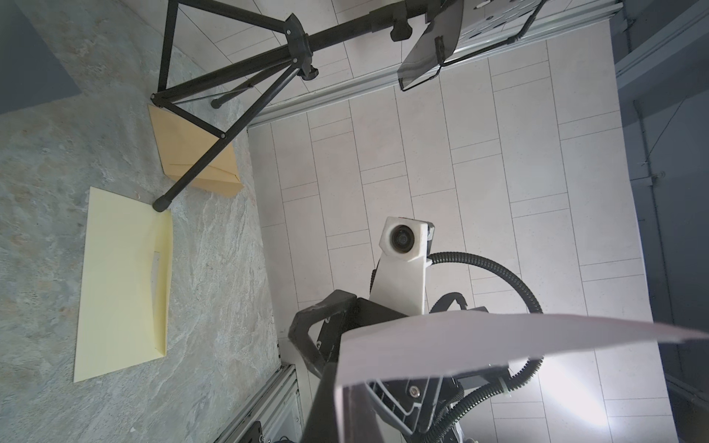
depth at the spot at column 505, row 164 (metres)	0.626
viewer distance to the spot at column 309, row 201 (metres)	0.738
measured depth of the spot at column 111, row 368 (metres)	0.307
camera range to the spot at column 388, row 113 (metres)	0.681
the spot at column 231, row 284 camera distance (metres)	0.544
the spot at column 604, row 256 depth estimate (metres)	0.588
